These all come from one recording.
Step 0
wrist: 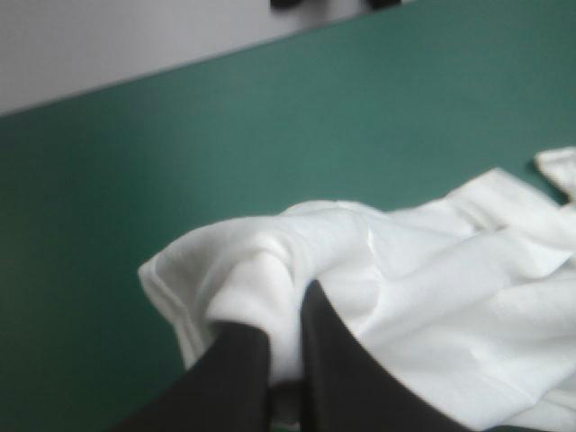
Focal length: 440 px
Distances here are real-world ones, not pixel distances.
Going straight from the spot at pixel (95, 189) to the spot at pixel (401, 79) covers 38 cm.
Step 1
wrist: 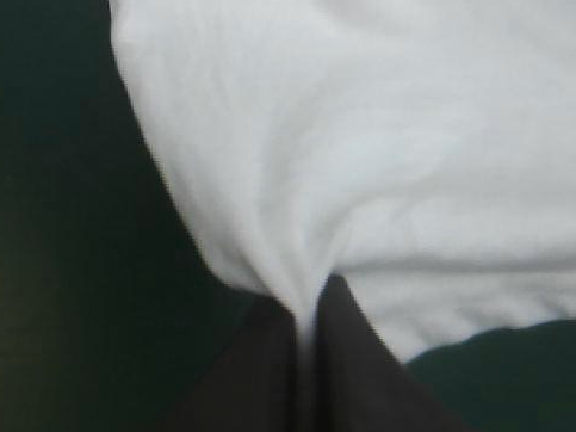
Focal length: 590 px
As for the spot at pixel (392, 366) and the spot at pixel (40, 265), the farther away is the spot at pixel (40, 265).
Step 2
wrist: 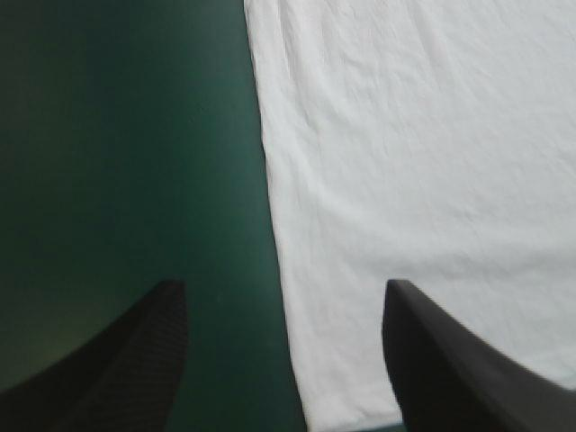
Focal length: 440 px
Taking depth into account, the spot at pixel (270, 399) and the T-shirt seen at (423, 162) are 21 cm apart.
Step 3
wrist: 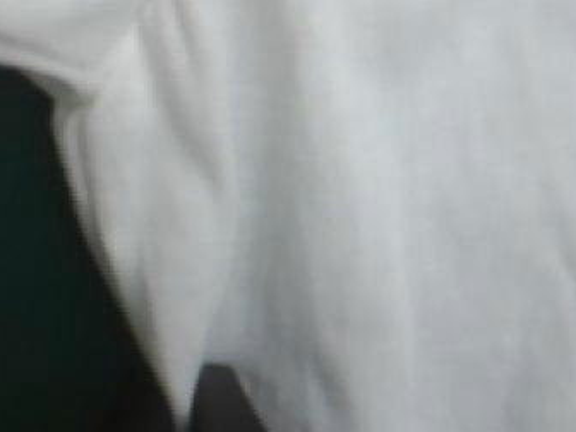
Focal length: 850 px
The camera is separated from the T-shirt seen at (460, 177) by 11 cm.
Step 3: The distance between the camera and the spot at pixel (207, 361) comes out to 11 cm.
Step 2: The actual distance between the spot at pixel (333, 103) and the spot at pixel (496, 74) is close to 14 cm.
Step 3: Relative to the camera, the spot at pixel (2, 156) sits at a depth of 10 cm.
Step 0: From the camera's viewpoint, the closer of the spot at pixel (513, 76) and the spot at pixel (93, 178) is the spot at pixel (93, 178).
